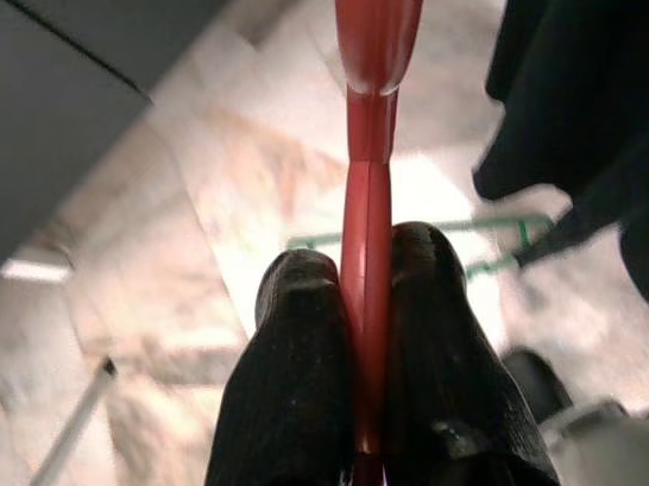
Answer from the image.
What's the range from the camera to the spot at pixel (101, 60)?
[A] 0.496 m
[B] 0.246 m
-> A
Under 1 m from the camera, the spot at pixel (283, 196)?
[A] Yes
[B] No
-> A
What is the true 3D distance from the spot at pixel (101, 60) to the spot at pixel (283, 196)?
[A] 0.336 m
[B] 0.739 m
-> A
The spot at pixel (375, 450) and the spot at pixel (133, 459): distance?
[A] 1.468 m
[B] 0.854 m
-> B
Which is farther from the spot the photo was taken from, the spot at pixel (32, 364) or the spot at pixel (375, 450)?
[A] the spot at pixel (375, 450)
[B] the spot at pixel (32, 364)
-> B
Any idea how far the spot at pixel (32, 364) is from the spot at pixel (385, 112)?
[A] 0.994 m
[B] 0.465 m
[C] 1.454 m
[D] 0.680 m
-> A
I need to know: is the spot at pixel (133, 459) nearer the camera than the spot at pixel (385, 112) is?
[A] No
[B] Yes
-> A
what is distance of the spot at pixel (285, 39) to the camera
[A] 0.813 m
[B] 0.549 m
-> A
